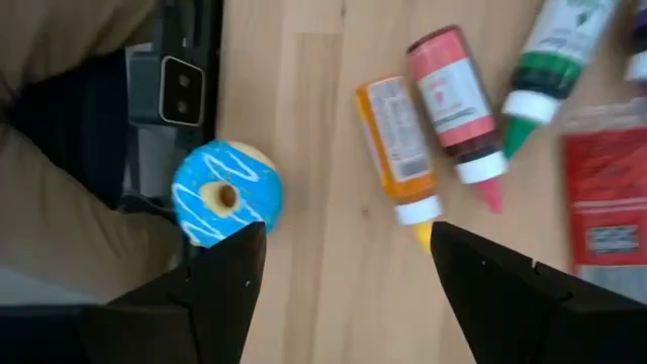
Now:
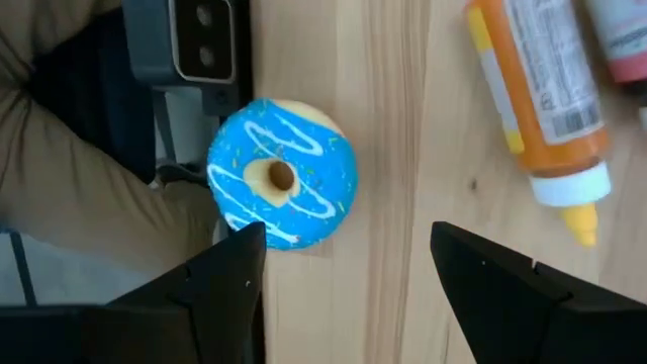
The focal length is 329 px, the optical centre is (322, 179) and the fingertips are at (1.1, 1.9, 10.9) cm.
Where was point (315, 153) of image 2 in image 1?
[253, 179]
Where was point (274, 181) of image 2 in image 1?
[223, 200]
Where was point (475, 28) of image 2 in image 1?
[358, 107]
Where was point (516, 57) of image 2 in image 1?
[376, 127]
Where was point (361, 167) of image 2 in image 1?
[288, 196]
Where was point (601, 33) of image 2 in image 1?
[430, 116]
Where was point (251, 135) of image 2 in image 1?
[208, 164]
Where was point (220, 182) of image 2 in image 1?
[182, 197]
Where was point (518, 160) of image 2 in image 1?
[384, 191]
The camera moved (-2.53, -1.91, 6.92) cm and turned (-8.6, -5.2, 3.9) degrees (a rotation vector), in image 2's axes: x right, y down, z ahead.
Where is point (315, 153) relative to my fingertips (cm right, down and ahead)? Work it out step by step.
Same point in image 1: (253, 179)
Lens distortion: small
Without the rotation = (253, 179) rotated by (8.6, 5.2, -3.9) degrees = (282, 133)
Parallax in x = 282 − 315 = -33 px
Pixels from centre = 282 − 322 = -40 px
Depth = (focal length × move right − pixels from centre × move ahead) ÷ parallax = (329 × (-2.53) − (-40) × 6.92) ÷ (-33) = (-832.37 − (-276.8)) ÷ (-33) = -555.57 ÷ (-33) = 16.8 cm
Right of the camera = (x − centre x) × depth ÷ focal length = (315 − 322) × 16.8 ÷ 329 = -0.4 cm
Down from the camera = (y − centre y) × depth ÷ focal length = (153 − 179) × 16.8 ÷ 329 = -1.3 cm
From the fingertips = (right, down, depth) − fingertips = (-0.4, -1.3, 16.8) − (1.1, 1.9, 10.9) = (-1.5, -3.2, 5.9) cm
Is that point where the fingertips would close? no
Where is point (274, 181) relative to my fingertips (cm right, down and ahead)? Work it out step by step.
Same point in image 1: (223, 200)
Lens distortion: small
Without the rotation = (223, 200) rotated by (8.6, 5.2, -3.9) degrees = (255, 156)
Parallax in y = 156 − 181 = -25 px
Pixels from centre = 156 − 179 = -23 px
Depth = (focal length × move down − pixels from centre × move ahead) ÷ parallax = (329 × (-1.91) − (-23) × 6.92) ÷ (-25) = (-628.39 − (-159.16)) ÷ (-25) = -469.23 ÷ (-25) = 18.8 cm
Right of the camera = (x − centre x) × depth ÷ focal length = (274 − 322) × 18.8 ÷ 329 = -2.7 cm
Down from the camera = (y − centre y) × depth ÷ focal length = (181 − 179) × 18.8 ÷ 329 = 0.1 cm
From the fingertips = (right, down, depth) − fingertips = (-2.7, 0.1, 18.8) − (1.1, 1.9, 10.9) = (-3.8, -1.8, 7.9) cm
Is that point where the fingertips would close? no
